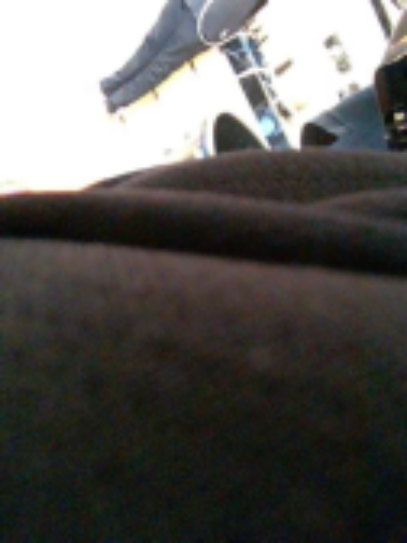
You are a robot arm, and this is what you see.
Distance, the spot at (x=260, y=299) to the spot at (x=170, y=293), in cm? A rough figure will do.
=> Around 2 centimetres
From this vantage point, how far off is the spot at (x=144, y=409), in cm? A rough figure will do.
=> Around 5 centimetres
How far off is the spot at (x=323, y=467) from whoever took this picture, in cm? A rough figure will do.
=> Around 5 centimetres
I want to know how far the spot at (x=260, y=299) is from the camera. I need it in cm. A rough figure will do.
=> Around 6 centimetres
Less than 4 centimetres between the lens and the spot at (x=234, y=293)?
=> No
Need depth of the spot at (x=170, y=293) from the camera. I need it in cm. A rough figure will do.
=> Around 7 centimetres
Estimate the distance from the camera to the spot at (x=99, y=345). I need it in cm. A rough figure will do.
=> Around 6 centimetres
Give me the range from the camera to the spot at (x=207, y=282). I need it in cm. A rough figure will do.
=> Around 7 centimetres
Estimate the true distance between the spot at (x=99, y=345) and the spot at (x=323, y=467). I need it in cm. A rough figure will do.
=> Around 4 centimetres
